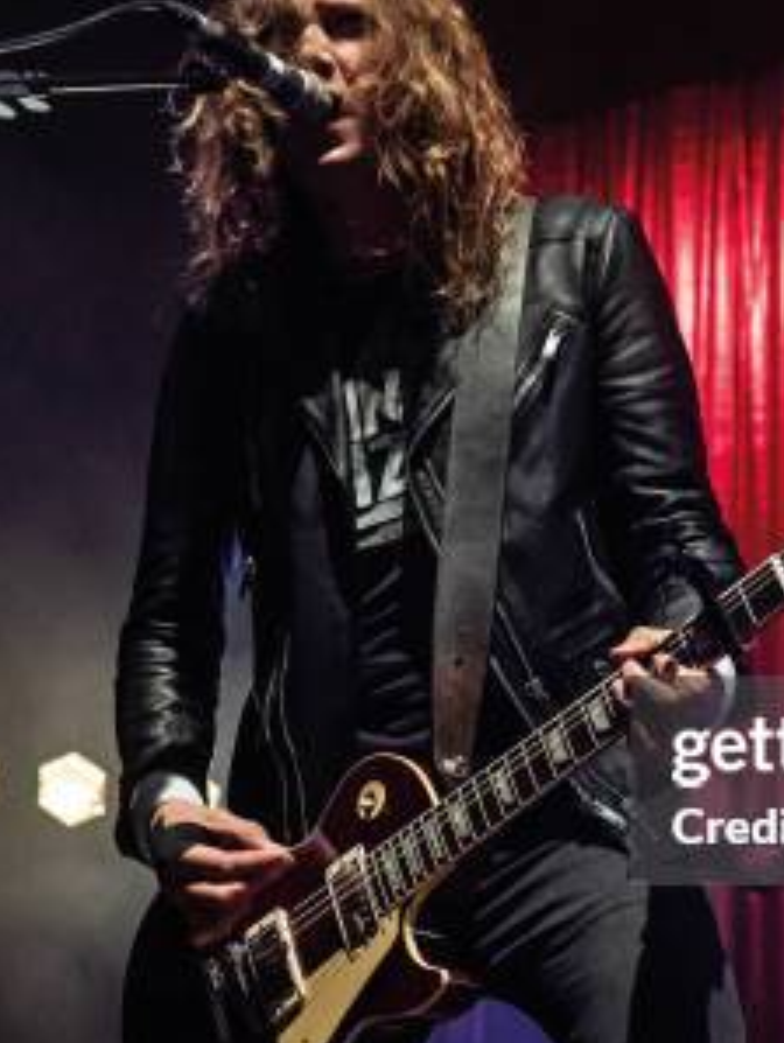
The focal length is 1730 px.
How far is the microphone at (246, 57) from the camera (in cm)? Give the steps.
Edges: (173, 15), (338, 109)
Actual size across the view ≈ 23.9 cm
Size in the image = √((338 - 173)² + (109 - 15)²) = 190 px
Distance from the camera = focal length · actual size / size in the image = 1730 · 23.9 / 190 = 217.6 cm
